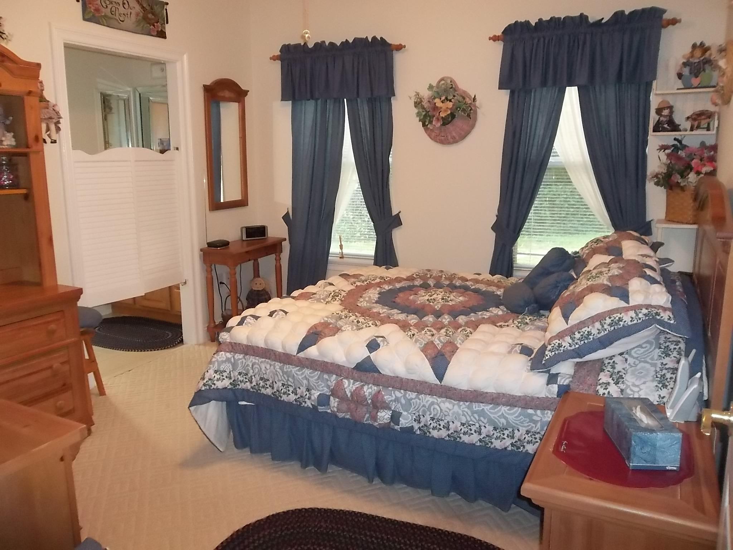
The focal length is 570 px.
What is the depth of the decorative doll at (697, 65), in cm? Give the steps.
Opposite edges: (696, 42), (696, 88)
Physical size ≈ 26.1 cm
Size in the image = 88 − 42 = 46 px
Distance = focal length × physical size / size in the image = 570 × 26.1 / 46 = 323.4 cm
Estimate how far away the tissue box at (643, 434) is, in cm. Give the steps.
Opposite edges: (606, 433), (681, 433)
Physical size ≈ 21.4 cm
Size in the image = 681 − 606 = 75 px
Distance = focal length × physical size / size in the image = 570 × 21.4 / 75 = 162.6 cm
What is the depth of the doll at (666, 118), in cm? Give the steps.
Opposite edges: (666, 99), (666, 132)
Physical size ≈ 19.1 cm
Size in the image = 132 − 99 = 33 px
Distance = focal length × physical size / size in the image = 570 × 19.1 / 33 = 329.9 cm
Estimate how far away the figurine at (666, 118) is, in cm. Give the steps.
Opposite edges: (666, 99), (666, 132)
Physical size ≈ 19.0 cm
Size in the image = 132 − 99 = 33 px
Distance = focal length × physical size / size in the image = 570 × 19.0 / 33 = 328.2 cm
